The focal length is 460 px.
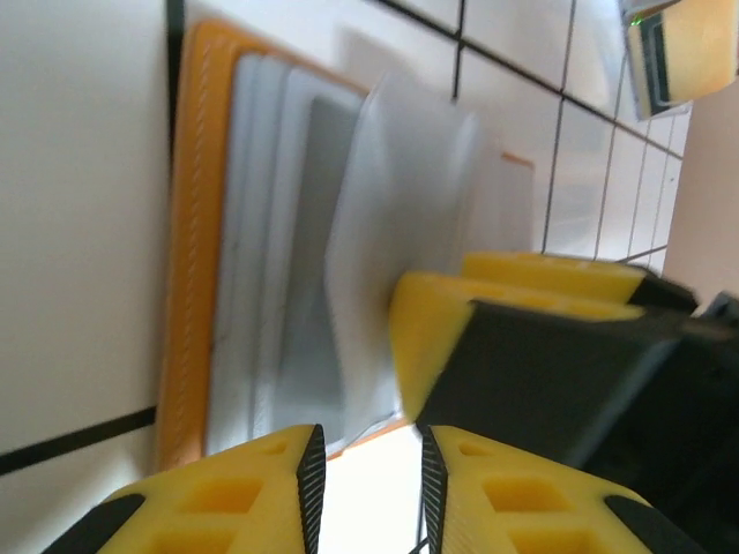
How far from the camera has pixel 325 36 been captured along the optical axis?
0.112 meters

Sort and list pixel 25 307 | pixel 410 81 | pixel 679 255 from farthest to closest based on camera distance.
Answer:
pixel 679 255, pixel 410 81, pixel 25 307

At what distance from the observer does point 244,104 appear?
88mm

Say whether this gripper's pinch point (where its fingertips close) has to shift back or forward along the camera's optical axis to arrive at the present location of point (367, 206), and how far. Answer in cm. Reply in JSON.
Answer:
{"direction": "forward", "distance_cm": 2.5}

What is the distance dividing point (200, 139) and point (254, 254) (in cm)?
2.5

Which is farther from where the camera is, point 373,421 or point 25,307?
point 373,421

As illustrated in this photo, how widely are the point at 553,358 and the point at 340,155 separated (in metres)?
0.065

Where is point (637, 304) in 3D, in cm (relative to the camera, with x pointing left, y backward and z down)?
(-7.8, -13.1, 0.7)

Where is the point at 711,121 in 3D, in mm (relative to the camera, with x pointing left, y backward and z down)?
(-408, -536, -187)

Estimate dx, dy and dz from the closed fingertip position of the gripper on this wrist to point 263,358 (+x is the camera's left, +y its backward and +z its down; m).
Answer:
(0.025, -0.008, -0.017)

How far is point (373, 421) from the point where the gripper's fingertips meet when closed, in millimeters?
49

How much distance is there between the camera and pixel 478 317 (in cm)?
9.9

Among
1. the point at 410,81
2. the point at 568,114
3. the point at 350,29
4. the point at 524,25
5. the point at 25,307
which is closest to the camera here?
the point at 25,307

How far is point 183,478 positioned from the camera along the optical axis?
68 millimetres

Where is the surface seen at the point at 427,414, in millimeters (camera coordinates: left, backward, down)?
(-14, -109, 32)

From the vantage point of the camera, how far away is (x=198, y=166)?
87mm

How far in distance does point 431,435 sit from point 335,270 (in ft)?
0.154

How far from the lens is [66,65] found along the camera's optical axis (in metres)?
0.074

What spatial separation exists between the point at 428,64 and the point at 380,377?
3.90 inches

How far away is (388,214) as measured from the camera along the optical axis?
0.414 feet

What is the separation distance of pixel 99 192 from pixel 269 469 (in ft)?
0.185

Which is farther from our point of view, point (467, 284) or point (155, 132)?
point (467, 284)

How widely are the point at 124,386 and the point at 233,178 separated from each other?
0.046 meters

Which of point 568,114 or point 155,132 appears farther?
point 568,114

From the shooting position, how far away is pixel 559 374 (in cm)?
9.0

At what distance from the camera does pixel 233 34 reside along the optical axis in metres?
0.087

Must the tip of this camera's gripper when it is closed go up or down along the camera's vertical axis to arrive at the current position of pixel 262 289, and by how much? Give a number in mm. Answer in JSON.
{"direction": "up", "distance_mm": 32}
